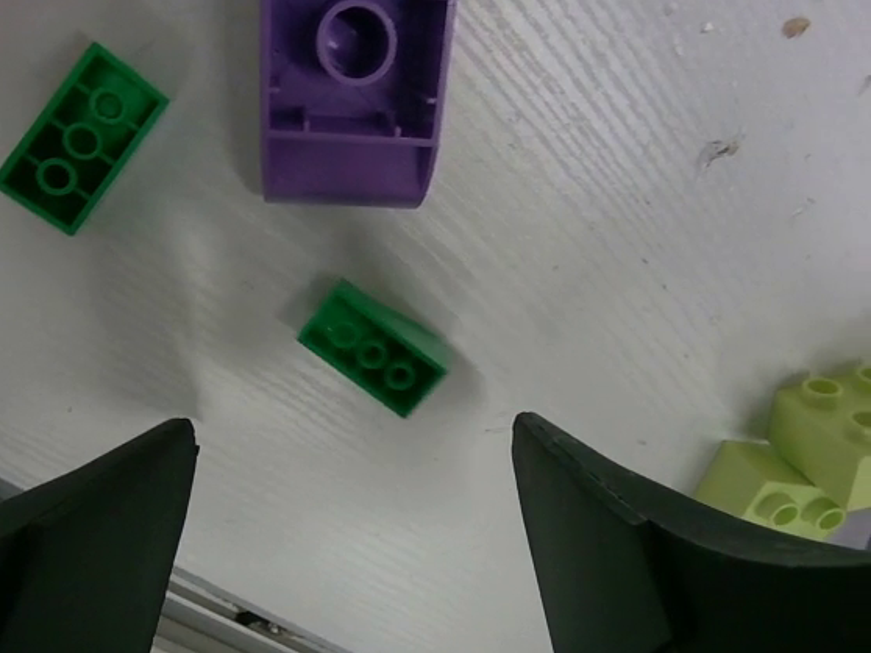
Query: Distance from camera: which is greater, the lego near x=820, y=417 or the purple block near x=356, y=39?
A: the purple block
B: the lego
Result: B
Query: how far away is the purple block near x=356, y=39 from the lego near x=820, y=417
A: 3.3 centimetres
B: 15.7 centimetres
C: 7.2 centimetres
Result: B
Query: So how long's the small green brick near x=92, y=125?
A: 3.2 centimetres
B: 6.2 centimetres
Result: A
